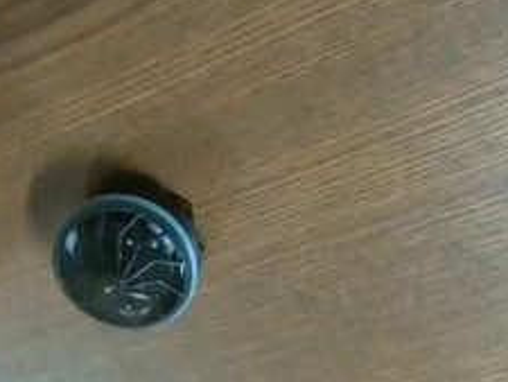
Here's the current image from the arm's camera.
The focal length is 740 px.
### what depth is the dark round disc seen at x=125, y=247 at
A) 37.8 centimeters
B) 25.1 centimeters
B)

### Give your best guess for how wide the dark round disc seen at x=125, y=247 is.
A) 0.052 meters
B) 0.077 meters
A)

